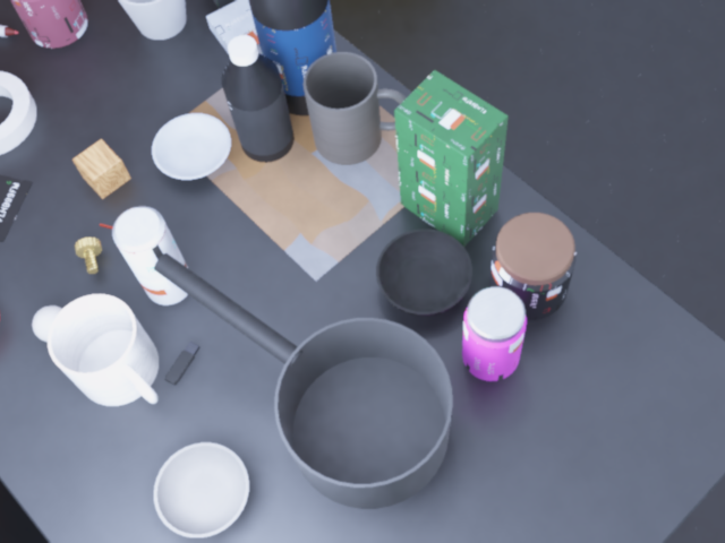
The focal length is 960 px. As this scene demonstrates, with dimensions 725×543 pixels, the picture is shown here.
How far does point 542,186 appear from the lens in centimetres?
216.5

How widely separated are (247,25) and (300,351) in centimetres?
49.0

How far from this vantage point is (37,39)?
125.0cm

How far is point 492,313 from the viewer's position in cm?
92.5

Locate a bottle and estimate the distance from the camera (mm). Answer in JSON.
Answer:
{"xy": [257, 102], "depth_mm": 1057}

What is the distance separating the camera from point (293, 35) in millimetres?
1057

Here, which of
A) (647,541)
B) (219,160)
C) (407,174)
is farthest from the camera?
(219,160)

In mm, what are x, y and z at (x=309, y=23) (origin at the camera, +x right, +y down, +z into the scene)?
(-57, -271, 1050)

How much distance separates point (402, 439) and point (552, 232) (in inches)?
10.31

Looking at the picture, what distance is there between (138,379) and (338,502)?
0.769 ft

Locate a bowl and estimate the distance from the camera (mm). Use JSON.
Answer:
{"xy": [192, 146], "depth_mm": 1174}

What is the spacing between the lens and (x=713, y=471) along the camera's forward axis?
95.6 centimetres

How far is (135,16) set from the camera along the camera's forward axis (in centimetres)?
121.6

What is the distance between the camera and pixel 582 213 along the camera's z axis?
2.126 m

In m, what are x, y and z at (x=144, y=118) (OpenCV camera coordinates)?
(-0.272, -0.191, 1.205)

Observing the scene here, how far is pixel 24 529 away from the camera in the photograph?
1.403m

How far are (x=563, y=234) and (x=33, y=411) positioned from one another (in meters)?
0.591

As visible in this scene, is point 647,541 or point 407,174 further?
point 407,174

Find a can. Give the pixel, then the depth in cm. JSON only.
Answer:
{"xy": [145, 250], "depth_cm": 96.8}

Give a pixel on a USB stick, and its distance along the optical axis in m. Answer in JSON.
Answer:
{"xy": [181, 363], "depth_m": 1.041}
